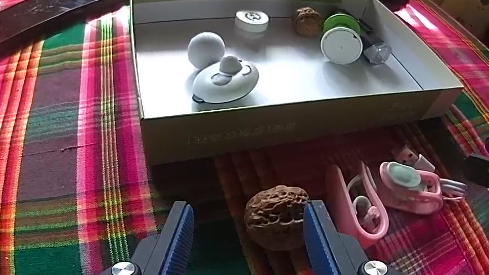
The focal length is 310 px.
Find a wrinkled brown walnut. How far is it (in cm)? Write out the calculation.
Position in the image: (273, 214)
Opposite edges: (271, 250), (278, 185)
Size in the image = √((278 − 271)² + (250 − 185)²) = 65 px
True size ≈ 2.9 cm
Distance = focal length × true size ÷ size in the image = 310 × 2.9 ÷ 65 = 13.8 cm
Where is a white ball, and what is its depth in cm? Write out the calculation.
Position in the image: (206, 47)
Opposite edges: (187, 57), (223, 41)
Size in the image = √((223 − 187)² + (57 − 41)²) = 39 px
True size ≈ 2.6 cm
Distance = focal length × true size ÷ size in the image = 310 × 2.6 ÷ 39 = 20.7 cm
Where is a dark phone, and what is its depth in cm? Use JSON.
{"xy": [15, 27], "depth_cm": 20.6}
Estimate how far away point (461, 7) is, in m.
0.759
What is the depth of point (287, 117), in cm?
15.8
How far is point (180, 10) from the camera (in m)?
0.244
